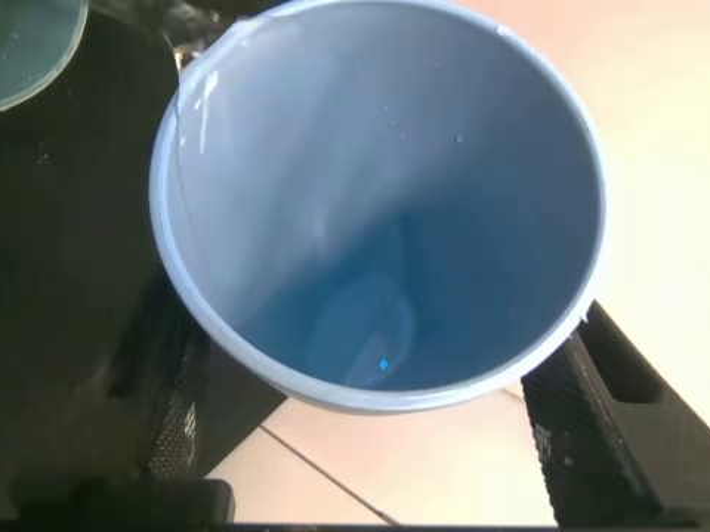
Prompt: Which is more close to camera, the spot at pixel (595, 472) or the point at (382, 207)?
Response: The spot at pixel (595, 472) is nearer the lens.

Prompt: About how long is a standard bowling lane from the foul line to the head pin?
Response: It is about 18 metres, or 60 feet, long.

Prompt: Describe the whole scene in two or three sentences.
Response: A round blue container with a pale rim fills much of the view, and its inside is partly in shadow. Dark objects lie to the left and at the lower right, and part of another rounded, greenish-blue item shows in the top left corner. The surface behind is pale and brightly lit, with a thin dark line running across it.

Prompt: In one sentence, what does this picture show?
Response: A close view into a round, open blue container with dark gripper parts near it and a pale surface behind.

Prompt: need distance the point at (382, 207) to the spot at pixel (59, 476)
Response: 97 mm or so.

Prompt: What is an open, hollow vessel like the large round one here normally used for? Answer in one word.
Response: Holding

